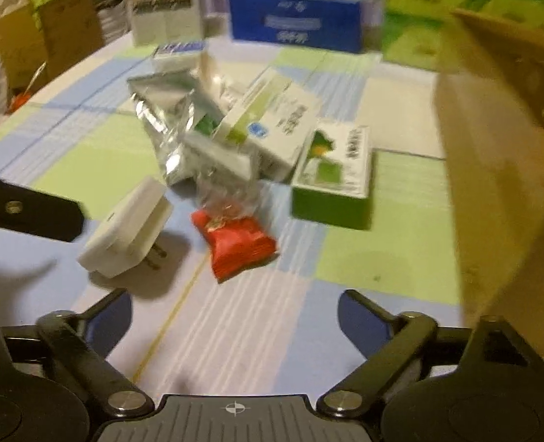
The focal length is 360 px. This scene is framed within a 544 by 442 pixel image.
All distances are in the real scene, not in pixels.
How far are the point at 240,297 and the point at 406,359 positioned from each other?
17.2 centimetres

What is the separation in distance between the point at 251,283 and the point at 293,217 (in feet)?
0.230

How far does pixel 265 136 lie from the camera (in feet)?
1.021

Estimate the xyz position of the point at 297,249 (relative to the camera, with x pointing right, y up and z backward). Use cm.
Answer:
(1.9, -2.1, -26.7)

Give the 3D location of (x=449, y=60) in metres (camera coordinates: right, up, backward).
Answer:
(0.191, 0.163, -0.329)

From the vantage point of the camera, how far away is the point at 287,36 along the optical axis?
0.562 metres

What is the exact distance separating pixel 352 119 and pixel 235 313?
0.879 ft

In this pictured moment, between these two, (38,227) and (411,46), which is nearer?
(38,227)

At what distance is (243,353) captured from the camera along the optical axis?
8.18 inches

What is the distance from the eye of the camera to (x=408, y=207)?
299 millimetres

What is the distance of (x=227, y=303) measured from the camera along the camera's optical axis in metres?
0.234

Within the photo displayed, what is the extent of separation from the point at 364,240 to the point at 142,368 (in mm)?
179

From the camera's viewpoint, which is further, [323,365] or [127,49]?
[127,49]

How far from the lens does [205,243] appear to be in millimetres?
271

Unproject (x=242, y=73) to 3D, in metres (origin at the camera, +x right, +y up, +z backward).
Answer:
(-0.039, 0.209, -0.496)

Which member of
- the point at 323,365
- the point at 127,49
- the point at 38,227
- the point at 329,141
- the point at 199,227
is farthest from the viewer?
the point at 127,49

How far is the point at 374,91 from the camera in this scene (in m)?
0.450

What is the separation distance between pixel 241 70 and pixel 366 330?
0.470 meters

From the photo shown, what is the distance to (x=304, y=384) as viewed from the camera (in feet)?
0.634

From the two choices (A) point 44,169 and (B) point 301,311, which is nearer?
(B) point 301,311

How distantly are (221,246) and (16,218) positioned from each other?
14.4cm

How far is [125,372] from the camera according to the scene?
0.637 feet

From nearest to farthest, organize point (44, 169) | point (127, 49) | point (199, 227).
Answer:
1. point (199, 227)
2. point (44, 169)
3. point (127, 49)
